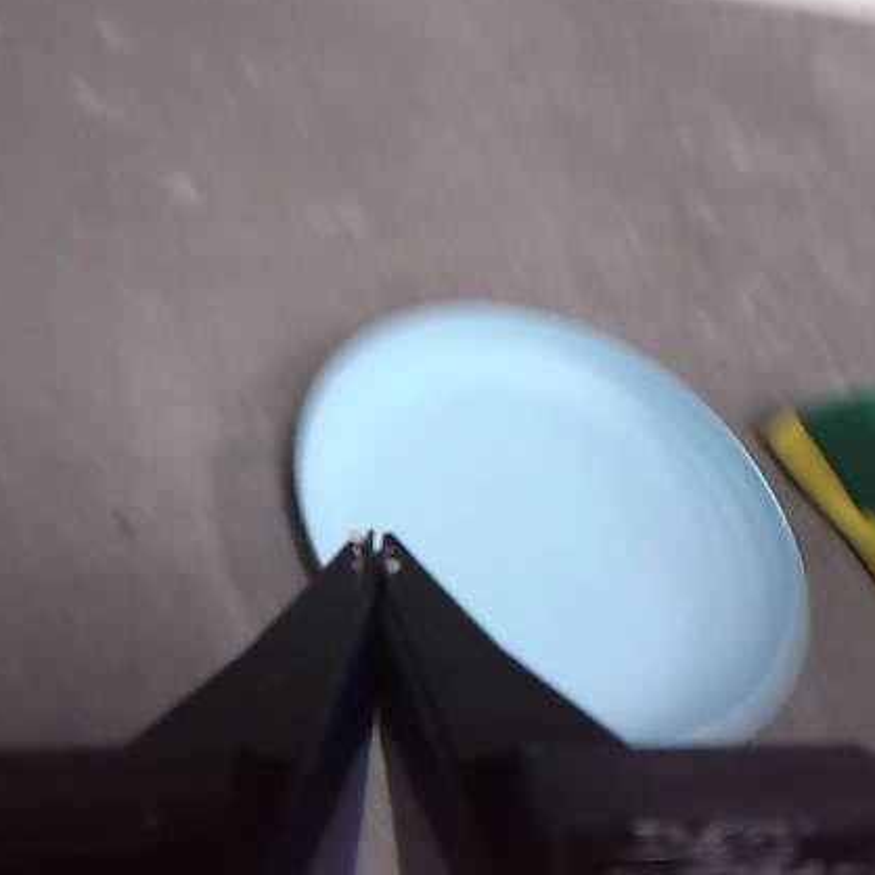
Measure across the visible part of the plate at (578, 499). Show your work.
Real size ≈ 20.5 cm
Opposite edges: (325, 366), (802, 646)
Size in pixels = √((802 − 325)² + (646 − 366)²) = 553 px
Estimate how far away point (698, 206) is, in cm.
59.2
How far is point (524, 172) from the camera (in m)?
0.563
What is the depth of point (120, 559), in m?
0.324
